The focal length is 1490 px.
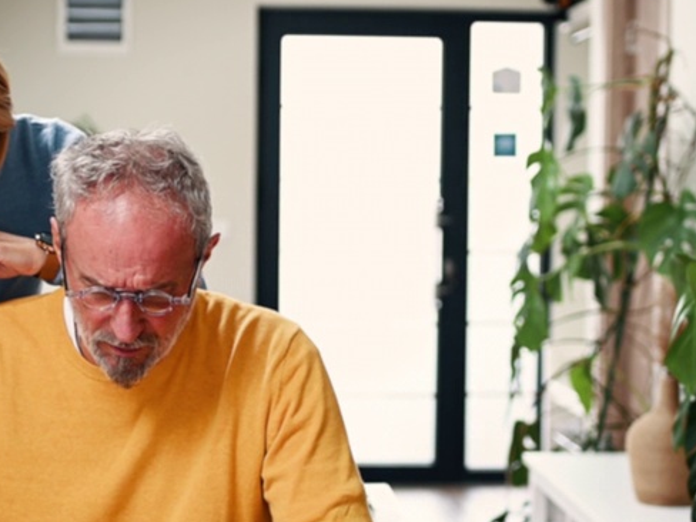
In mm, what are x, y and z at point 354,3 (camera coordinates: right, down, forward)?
(26, -1096, 6449)

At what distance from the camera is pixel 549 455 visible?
433 centimetres

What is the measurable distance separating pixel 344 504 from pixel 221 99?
4808 millimetres

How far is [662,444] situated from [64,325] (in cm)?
213

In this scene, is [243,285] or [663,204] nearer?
[663,204]

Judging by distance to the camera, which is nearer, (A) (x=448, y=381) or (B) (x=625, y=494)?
(B) (x=625, y=494)

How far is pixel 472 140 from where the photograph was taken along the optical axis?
6625 millimetres

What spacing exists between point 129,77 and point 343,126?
0.96 m

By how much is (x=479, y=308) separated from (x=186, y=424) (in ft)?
16.4

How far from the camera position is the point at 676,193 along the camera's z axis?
4.57 meters

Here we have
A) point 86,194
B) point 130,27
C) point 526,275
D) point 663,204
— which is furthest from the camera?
point 130,27

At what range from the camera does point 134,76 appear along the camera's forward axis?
6.35 metres

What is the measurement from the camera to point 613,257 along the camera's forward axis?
4718 millimetres

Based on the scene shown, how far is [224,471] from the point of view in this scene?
1.71 meters

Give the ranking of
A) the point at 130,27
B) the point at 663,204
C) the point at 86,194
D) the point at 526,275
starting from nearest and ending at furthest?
the point at 86,194 < the point at 663,204 < the point at 526,275 < the point at 130,27

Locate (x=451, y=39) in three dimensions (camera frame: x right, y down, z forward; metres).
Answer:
(0.45, -0.96, 6.59)

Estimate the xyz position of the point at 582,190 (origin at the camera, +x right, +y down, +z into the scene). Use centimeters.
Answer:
(71, -21, 455)

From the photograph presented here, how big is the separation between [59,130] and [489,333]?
4648mm

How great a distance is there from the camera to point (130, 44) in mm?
6340

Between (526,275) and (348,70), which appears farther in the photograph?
(348,70)

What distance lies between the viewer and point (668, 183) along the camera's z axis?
15.2 feet

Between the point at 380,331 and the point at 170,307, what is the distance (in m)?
5.06

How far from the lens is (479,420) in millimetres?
6724
